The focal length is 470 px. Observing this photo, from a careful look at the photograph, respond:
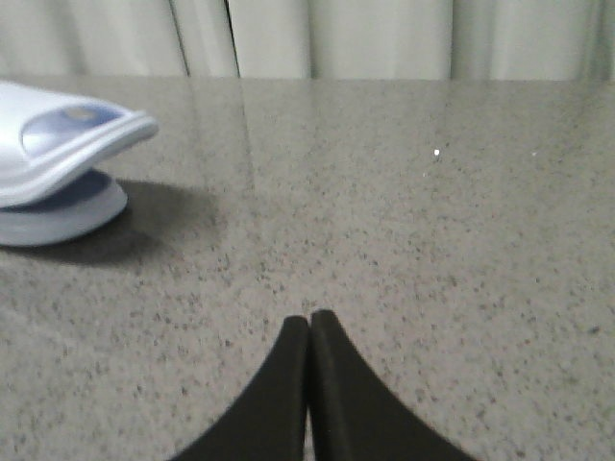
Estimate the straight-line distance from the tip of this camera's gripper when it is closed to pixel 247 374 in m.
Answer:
0.097

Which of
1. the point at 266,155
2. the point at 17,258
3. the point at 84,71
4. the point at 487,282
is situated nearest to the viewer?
the point at 487,282

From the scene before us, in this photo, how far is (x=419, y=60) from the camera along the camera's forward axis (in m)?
0.547

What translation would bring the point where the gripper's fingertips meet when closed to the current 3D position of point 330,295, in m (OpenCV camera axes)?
(0.009, 0.007, 0.127)

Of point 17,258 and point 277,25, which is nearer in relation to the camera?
point 17,258

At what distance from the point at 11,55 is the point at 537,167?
71.9 cm

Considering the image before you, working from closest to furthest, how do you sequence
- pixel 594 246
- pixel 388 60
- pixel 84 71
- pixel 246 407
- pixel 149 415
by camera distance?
1. pixel 246 407
2. pixel 149 415
3. pixel 594 246
4. pixel 388 60
5. pixel 84 71

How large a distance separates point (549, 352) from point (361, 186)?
0.172m

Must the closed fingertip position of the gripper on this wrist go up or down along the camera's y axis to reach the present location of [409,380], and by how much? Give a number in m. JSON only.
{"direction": "down", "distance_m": 0.035}

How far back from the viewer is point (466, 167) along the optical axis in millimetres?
357

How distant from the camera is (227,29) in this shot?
584mm

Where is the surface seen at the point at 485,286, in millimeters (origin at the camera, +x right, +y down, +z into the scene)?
(90, 34, 243)

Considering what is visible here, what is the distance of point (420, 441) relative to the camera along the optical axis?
0.210 ft

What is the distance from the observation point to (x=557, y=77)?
0.520 m

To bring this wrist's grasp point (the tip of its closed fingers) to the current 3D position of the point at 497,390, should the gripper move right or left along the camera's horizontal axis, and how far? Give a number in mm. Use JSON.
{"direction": "right", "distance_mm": 74}

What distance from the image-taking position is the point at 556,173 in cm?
34.0

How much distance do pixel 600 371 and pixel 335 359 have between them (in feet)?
0.525

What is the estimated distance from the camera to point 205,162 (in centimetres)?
39.2

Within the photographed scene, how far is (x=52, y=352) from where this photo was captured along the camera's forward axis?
0.222 metres

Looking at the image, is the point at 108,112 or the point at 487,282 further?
the point at 108,112

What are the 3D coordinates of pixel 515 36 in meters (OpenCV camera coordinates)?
(0.219, -0.198, 0.509)

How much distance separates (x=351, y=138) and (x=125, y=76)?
39.0 cm

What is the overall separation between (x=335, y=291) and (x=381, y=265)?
3.4cm

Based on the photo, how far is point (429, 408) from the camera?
18.5cm

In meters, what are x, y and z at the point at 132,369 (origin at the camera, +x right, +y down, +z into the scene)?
(-0.079, 0.066, 0.210)

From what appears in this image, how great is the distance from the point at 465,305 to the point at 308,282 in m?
0.080

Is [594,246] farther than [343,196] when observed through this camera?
No
